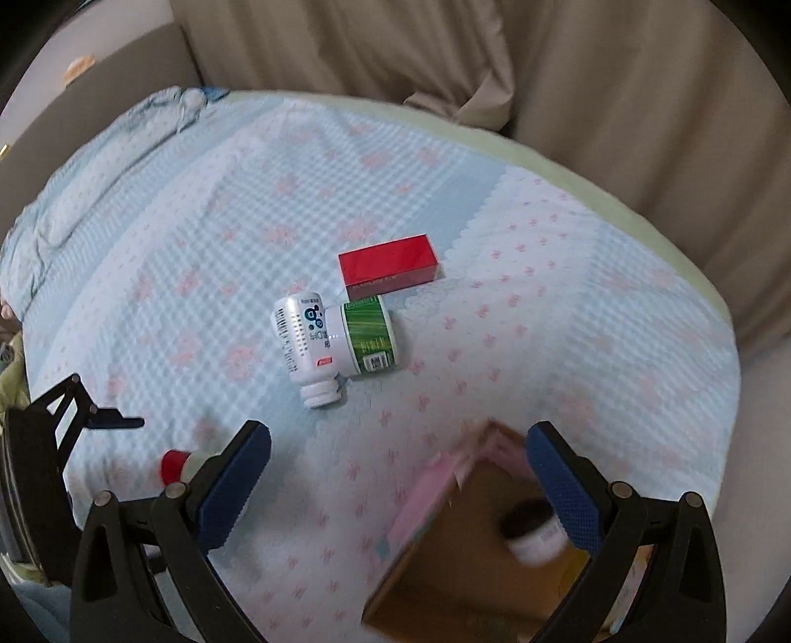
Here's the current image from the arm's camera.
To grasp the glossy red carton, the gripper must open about 5.2 cm.
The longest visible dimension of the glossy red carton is 9.7 cm.
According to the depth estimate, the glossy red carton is 30.3 cm from the camera.
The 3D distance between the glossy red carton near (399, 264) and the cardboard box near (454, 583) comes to 31.7 cm.
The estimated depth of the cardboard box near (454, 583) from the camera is 20.3 cm.
